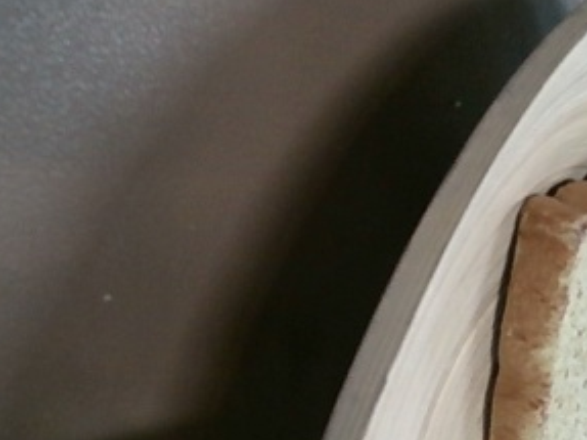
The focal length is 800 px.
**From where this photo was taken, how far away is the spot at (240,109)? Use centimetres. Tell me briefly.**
The camera is 15.2 centimetres from the spot at (240,109).

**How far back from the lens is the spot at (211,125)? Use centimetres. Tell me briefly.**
Looks like 14.8 centimetres.

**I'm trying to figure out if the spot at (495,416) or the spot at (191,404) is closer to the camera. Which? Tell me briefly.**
The spot at (191,404), it seems.

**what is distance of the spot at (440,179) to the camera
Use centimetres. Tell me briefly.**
The spot at (440,179) sits about 21.9 centimetres away.

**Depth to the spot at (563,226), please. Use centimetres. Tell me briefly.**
20.0 centimetres from the camera.

